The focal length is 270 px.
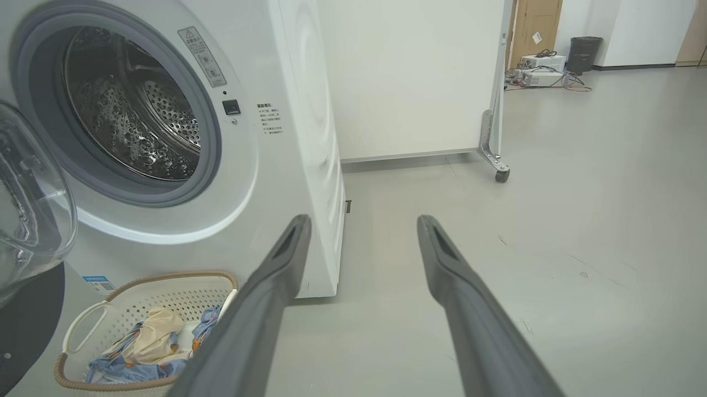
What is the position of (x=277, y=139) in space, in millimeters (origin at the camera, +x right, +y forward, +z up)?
(-113, 403, 115)

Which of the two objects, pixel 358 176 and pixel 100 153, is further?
pixel 358 176

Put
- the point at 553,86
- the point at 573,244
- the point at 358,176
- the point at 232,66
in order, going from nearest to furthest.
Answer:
1. the point at 232,66
2. the point at 573,244
3. the point at 358,176
4. the point at 553,86

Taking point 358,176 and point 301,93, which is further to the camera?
point 358,176

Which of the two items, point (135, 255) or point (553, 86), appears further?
point (553, 86)

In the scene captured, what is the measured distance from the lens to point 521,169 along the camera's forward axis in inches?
41.16

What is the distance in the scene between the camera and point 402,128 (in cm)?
103.2

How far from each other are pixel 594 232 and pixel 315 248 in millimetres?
760

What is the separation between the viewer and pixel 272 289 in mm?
76

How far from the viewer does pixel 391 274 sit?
0.684 metres

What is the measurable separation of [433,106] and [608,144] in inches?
33.17

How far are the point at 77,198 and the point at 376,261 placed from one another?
0.650 metres

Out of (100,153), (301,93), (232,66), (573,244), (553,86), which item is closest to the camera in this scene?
(232,66)

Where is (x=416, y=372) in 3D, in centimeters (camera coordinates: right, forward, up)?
(11.6, 48.8, -28.8)

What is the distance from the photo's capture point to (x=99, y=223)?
20.05 inches

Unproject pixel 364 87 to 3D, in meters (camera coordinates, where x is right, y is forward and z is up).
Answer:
(0.040, 0.952, 0.454)

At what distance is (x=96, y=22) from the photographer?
32.9 cm

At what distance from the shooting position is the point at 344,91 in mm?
957

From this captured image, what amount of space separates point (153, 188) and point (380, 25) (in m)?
0.804

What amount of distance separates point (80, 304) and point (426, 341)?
90.6 cm

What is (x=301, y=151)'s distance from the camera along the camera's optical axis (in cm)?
41.8

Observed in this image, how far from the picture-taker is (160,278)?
55.7 cm

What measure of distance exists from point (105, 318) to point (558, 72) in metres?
3.059
